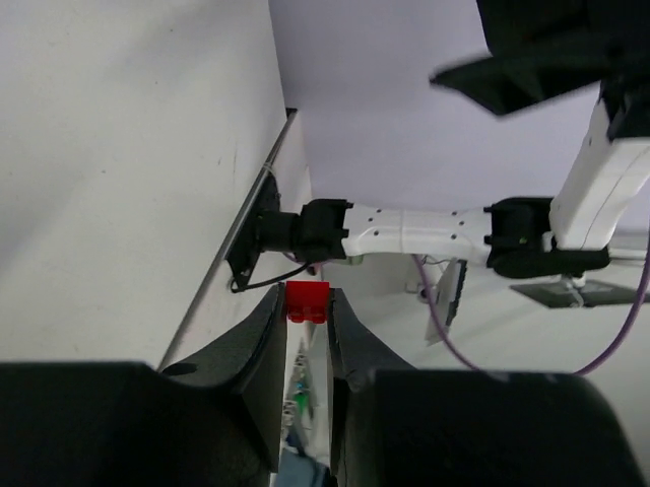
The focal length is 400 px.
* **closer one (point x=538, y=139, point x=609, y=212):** point x=609, y=212
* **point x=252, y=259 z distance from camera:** 0.60 m
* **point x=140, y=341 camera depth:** 0.37 m
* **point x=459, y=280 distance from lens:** 0.79 m
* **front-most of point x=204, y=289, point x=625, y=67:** point x=625, y=67
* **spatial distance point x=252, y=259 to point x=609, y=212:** 0.45 m
